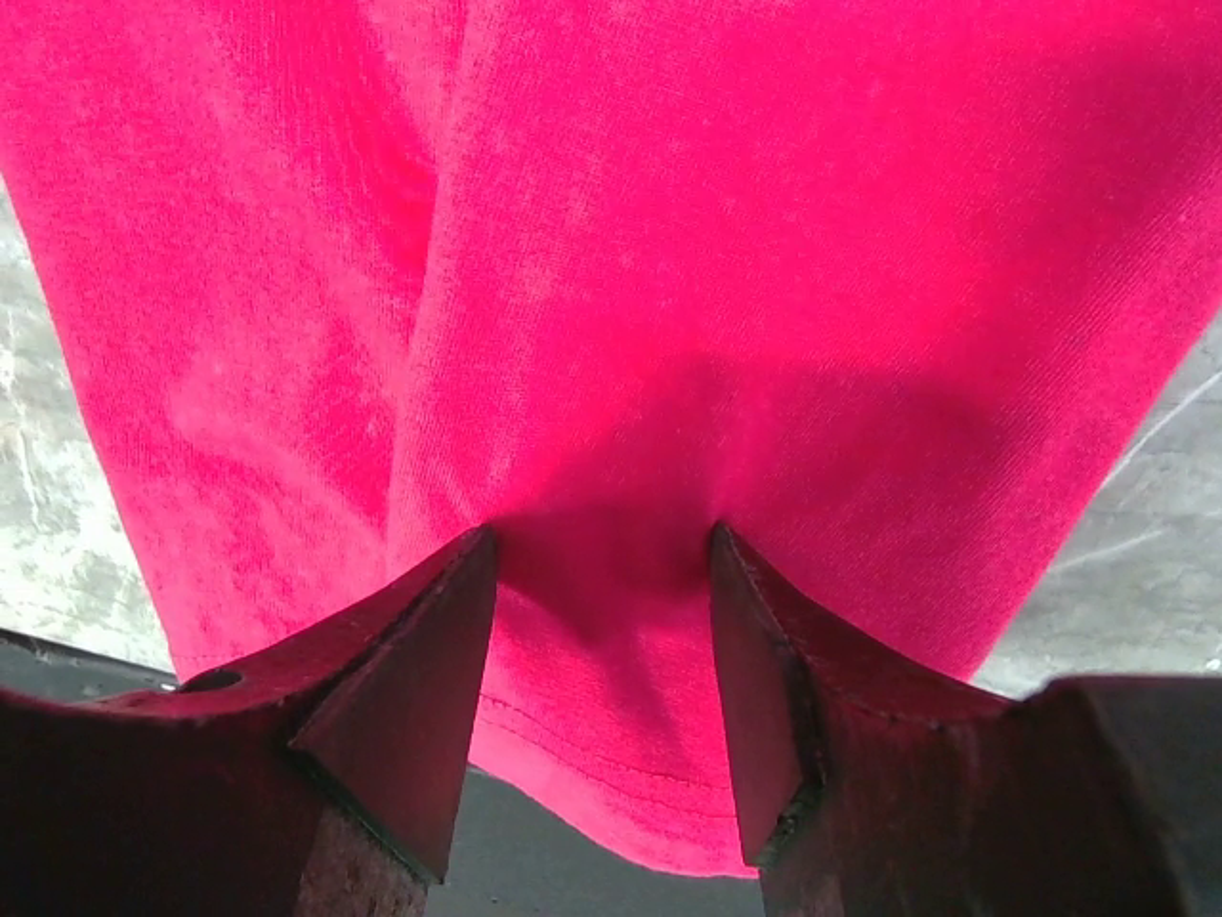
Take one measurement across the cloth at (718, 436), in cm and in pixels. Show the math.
True size ≈ 19.7 cm
Opposite edges: (92, 436), (1129, 436)
Apparent size = 1129 - 92 = 1037 px
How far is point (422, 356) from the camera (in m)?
0.129
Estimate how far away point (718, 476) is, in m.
0.132
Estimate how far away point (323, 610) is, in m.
0.171
